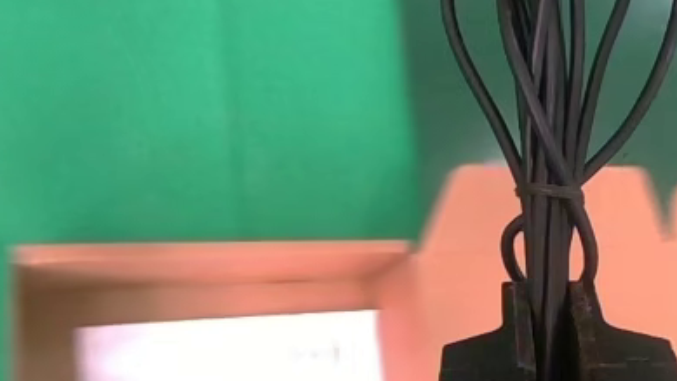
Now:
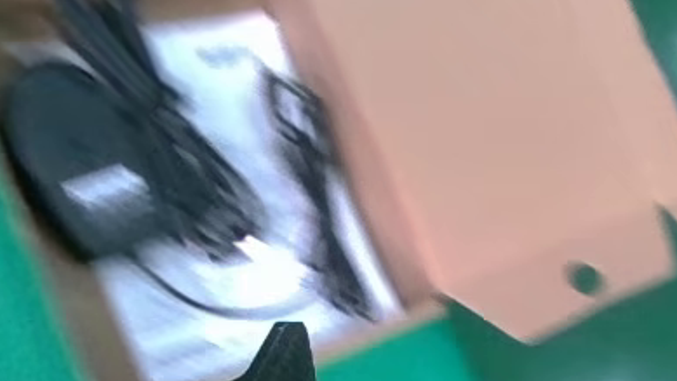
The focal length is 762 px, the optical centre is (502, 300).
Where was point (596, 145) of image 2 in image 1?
out of view
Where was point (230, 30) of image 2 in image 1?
[327, 323]
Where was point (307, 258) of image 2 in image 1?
out of view
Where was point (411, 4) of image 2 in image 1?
hidden
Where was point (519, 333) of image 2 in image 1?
out of view
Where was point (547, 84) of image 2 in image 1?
out of view
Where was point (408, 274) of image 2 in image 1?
out of view
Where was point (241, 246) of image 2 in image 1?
out of view
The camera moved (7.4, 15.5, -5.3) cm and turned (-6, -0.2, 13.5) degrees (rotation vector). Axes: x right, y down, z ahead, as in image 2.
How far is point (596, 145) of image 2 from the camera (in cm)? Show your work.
Match in image 1: out of view, so can't triangulate
Estimated depth ≈ 49.2 cm
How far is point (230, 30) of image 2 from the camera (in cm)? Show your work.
Match in image 1: (327, 323)
Lens distortion: small
Corrected for the turn = (327, 323) rotated by (6, 0.2, -13.5) degrees = (331, 284)
Disparity in y = 284 − 30 = 254 px
Pixels from centre = 284 − 300 = -16 px
Depth = (focal length × move down − pixels from centre × move ahead) / disparity = (762 × 15.5 − (-16) × (-5.3)) / 254 = (11811 − 84.8) / 254 = 11726.2 / 254 = 46.2 cm
